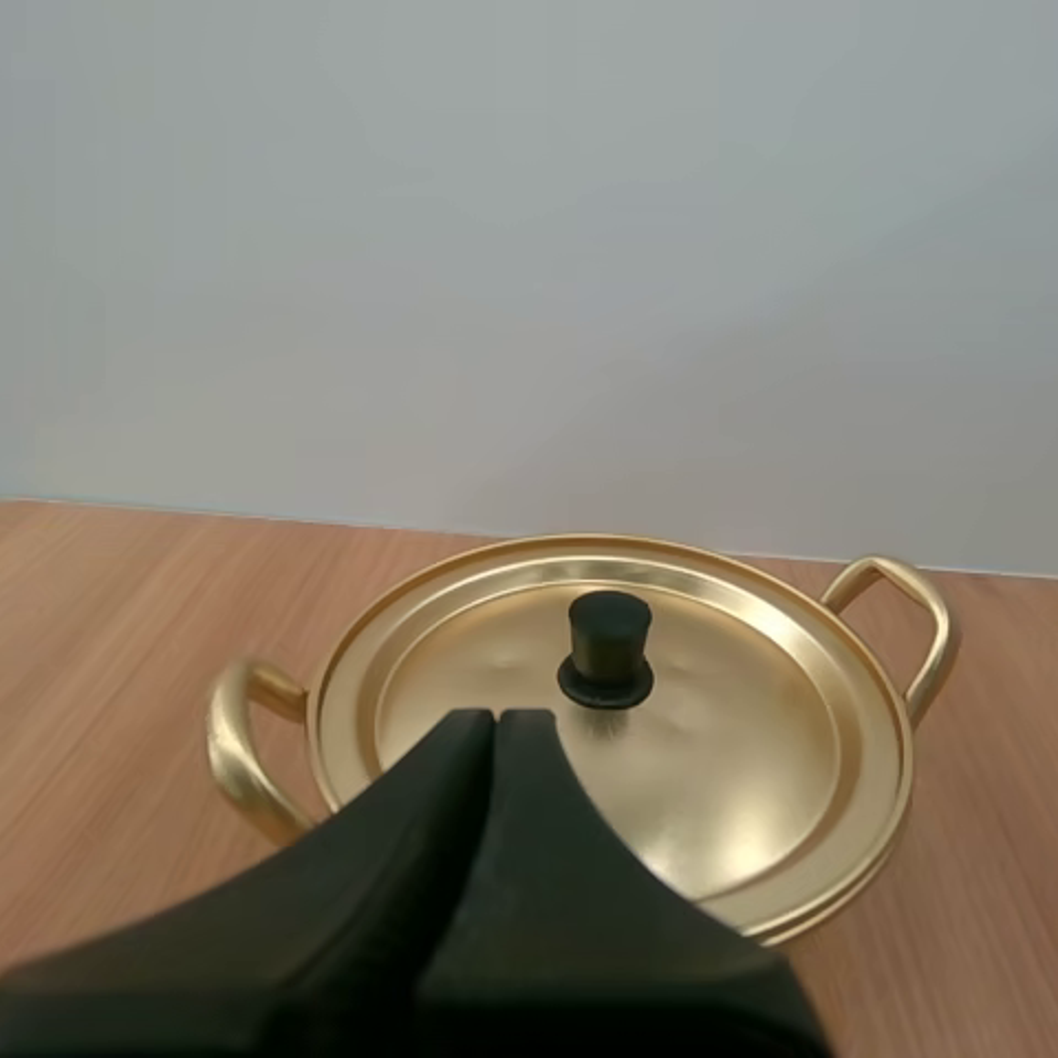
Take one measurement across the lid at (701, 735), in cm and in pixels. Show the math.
Actual size ~ 15.7 cm
Edge pixels: (351, 628), (907, 798)
Size in pixels = sqrt((907 - 351)**2 + (798 - 628)**2) = 581 px
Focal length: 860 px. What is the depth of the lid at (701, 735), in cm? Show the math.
Distance from the camera = focal length * actual size / size in pixels = 860 * 15.7 / 581 = 23.2 cm
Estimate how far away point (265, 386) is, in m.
0.41
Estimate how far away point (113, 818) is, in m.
0.28
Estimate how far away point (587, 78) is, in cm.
33.3
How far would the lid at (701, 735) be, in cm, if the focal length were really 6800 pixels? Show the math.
Distance from the camera = focal length * actual size / size in pixels = 6800 * 15.7 / 581 = 183.8 cm
